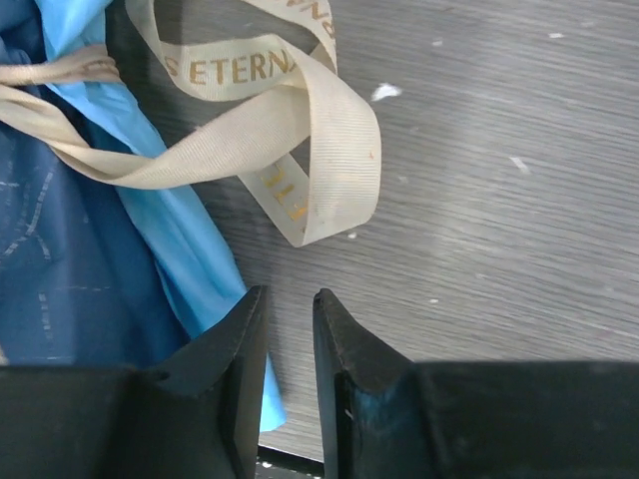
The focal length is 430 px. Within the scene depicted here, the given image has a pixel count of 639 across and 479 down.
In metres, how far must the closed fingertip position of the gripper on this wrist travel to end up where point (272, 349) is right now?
0.078

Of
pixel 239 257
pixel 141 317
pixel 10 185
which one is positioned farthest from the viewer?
pixel 239 257

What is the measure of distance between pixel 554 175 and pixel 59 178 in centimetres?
19.0

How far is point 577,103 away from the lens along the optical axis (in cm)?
17.9

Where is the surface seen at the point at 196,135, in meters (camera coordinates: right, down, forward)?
(-0.040, -0.033, 0.137)

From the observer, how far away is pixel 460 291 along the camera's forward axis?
0.203 metres

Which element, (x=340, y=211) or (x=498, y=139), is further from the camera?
(x=498, y=139)

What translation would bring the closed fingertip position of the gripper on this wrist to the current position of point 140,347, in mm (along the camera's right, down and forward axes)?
(-54, 19, 3)

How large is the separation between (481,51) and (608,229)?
94mm

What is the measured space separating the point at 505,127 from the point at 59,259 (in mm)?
176

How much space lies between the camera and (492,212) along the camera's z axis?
19.2cm

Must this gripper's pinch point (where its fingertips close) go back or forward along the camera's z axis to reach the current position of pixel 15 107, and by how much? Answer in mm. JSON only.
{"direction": "back", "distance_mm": 24}

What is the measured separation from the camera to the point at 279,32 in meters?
0.175

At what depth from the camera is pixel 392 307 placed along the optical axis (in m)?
0.207

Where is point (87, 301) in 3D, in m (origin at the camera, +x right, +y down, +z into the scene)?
(-0.077, 0.021, 0.138)

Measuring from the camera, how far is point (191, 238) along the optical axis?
159mm

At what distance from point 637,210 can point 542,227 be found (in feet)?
0.126

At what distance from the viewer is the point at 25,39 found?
0.433ft

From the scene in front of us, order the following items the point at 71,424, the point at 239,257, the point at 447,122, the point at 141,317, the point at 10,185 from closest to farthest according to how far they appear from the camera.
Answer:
the point at 71,424 < the point at 10,185 < the point at 141,317 < the point at 447,122 < the point at 239,257

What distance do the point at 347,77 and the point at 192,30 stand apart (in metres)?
0.067

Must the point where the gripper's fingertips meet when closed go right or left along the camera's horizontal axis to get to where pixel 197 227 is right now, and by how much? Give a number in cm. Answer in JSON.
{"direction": "left", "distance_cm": 3.5}

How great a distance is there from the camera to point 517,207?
7.53 inches

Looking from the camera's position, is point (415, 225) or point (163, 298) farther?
point (415, 225)

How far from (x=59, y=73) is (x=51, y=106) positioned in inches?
0.42

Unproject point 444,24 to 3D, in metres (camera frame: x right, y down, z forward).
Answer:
(0.049, -0.085, 0.174)

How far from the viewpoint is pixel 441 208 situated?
0.193m

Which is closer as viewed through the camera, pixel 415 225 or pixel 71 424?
pixel 71 424
